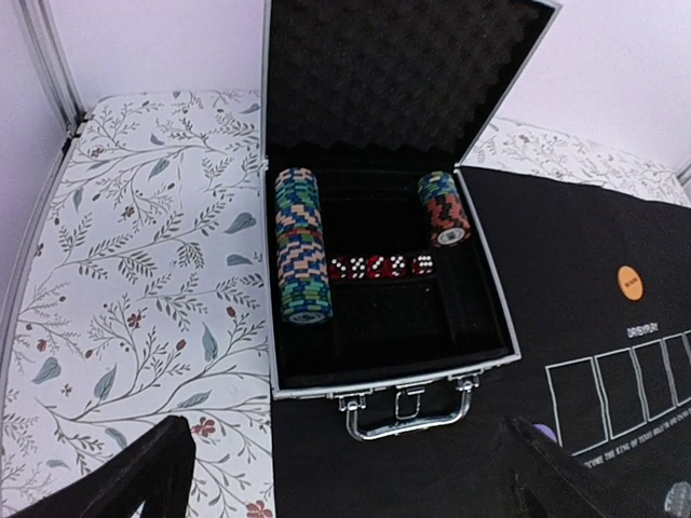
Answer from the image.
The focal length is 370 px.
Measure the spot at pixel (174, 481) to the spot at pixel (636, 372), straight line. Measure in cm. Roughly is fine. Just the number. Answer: 47
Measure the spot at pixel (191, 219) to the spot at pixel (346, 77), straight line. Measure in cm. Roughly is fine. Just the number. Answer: 19
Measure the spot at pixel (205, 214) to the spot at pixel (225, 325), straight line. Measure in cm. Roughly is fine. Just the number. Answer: 11
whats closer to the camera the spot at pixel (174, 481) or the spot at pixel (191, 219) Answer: spot at pixel (174, 481)
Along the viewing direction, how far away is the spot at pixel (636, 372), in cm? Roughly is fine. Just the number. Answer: 33
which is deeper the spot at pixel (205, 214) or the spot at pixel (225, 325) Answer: spot at pixel (205, 214)
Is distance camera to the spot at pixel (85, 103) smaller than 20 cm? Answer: No.
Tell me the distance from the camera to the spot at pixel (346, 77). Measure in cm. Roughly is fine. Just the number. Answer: 26
